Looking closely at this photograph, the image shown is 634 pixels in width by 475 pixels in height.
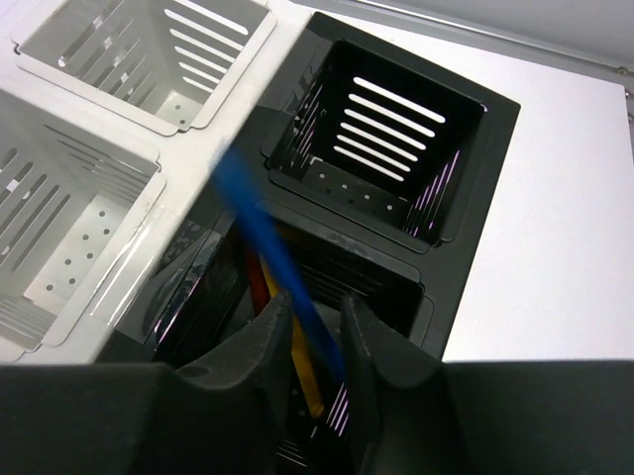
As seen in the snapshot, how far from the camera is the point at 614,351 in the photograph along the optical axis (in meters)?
0.290

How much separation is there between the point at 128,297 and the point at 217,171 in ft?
0.179

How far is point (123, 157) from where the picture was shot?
15.2cm

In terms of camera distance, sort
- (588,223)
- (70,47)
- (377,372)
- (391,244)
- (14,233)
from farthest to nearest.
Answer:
(588,223)
(14,233)
(70,47)
(391,244)
(377,372)

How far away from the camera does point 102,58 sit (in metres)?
0.191

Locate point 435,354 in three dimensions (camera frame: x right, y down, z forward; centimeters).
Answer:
(4.0, 4.1, 13.8)

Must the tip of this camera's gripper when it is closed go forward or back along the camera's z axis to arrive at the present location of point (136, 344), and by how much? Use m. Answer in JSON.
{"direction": "back", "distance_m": 0.024}

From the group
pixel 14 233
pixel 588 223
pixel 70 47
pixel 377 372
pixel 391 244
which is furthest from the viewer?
pixel 588 223

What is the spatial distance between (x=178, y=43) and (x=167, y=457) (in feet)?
0.775

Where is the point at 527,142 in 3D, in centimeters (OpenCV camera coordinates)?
(18.0, -8.6, 33.8)

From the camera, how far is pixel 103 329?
0.410 ft

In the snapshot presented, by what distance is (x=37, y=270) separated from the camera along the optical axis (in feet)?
0.718

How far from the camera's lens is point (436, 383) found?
40 millimetres

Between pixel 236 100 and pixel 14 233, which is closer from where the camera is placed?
pixel 236 100

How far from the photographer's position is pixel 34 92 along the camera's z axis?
5.71 inches

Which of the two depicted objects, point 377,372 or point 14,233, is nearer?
point 377,372

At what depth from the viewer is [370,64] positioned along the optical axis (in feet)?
0.600

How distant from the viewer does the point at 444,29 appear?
38.6 cm

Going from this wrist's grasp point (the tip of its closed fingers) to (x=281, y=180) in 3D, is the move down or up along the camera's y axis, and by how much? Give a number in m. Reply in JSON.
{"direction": "up", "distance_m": 0.046}

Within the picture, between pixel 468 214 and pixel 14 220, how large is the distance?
21.3cm

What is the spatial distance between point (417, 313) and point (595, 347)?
232 mm

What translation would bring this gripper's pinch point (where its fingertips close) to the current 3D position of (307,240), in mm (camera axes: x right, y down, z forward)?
(-4, -23, 3)

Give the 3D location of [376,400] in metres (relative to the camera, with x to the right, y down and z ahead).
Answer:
(0.010, 0.028, 0.067)

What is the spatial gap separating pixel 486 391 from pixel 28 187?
0.735 ft

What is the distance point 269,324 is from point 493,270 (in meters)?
0.238

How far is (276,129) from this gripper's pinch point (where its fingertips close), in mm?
70

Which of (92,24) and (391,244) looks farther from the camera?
(92,24)
